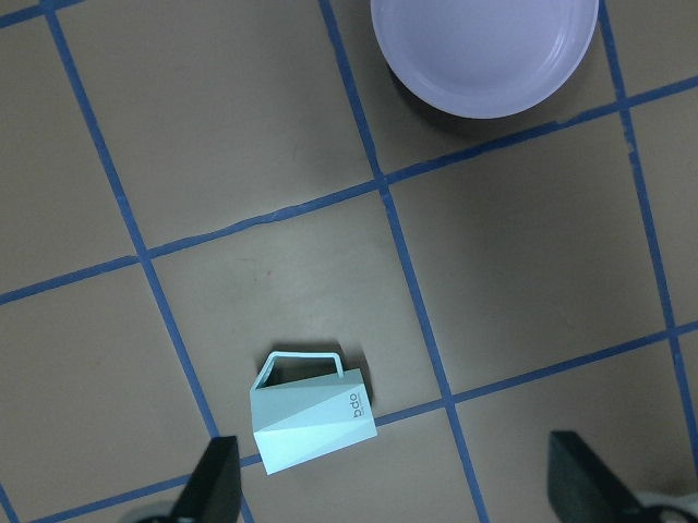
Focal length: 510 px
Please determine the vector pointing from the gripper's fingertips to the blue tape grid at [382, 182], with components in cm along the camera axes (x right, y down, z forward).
(1.7, -13.6, 32.9)
